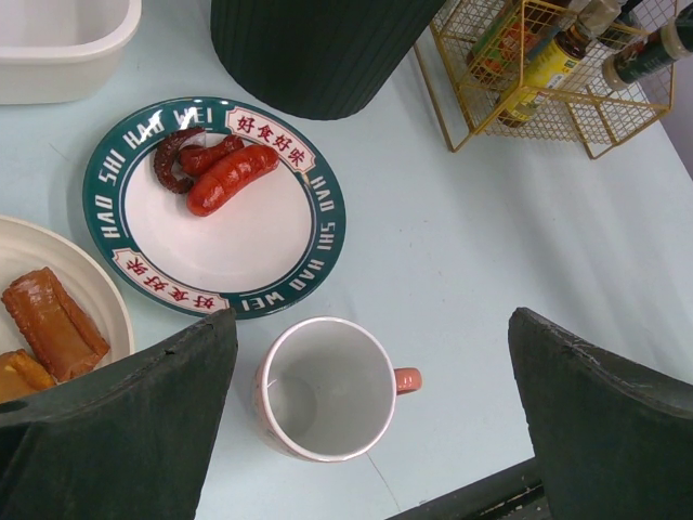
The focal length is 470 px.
Of the spot at (326,429) and the spot at (418,308), the one sitting further away is the spot at (418,308).
The camera depth at the spot at (420,256) is 45.7 centimeters.
Measured in 3D, the distance from the spot at (452,234) to the spot at (553,462) is 38.7 centimeters.
The spot at (553,462) and the spot at (272,423) differ in depth, and the closer of them is the spot at (553,462).
Relative to the camera, the spot at (452,234) sits at a depth of 48.4 centimeters.
The spot at (29,67) appears at a camera distance of 32.0 centimeters.
The real-world distance between the spot at (420,256) and the spot at (418,308) is approximately 5.5 centimeters.
